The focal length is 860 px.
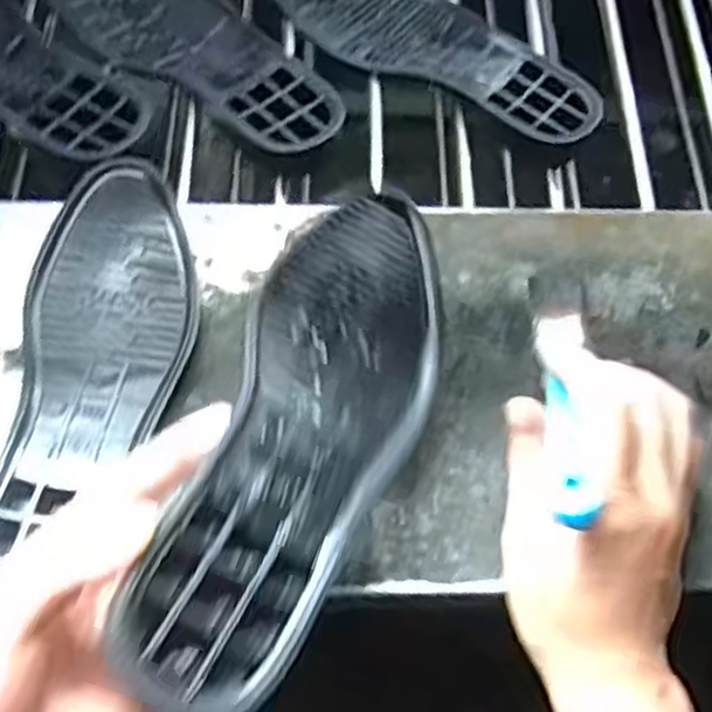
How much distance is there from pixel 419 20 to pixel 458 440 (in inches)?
14.08

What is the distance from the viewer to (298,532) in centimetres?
34.7

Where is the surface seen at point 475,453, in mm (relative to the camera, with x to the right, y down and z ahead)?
(64, 52, 459)

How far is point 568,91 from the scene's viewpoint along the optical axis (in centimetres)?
61.3

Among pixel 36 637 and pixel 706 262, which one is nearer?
pixel 36 637

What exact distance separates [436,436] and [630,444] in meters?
0.121

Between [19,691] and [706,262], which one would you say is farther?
[706,262]

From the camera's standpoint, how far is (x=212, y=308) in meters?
0.491

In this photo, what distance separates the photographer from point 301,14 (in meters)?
0.653

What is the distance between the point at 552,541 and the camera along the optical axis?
37.9 centimetres

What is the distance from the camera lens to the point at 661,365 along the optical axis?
1.583ft

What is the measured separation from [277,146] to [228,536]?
31.3cm

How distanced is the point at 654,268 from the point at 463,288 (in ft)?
0.390

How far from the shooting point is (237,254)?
20.28 inches

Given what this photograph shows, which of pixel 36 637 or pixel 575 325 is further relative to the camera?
pixel 575 325

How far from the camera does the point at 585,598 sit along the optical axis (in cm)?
36.9

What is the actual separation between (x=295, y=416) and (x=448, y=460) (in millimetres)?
113

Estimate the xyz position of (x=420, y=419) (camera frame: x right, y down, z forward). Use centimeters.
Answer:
(3.0, 2.9, 40.3)

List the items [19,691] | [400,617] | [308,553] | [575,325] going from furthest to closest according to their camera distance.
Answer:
[400,617] → [575,325] → [308,553] → [19,691]

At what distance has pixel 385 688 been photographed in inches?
27.37

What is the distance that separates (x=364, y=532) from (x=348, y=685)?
12.72 inches

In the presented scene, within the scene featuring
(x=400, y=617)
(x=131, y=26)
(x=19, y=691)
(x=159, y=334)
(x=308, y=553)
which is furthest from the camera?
(x=400, y=617)

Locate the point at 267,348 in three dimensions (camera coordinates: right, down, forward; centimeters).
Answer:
(-4.0, -0.3, 39.2)
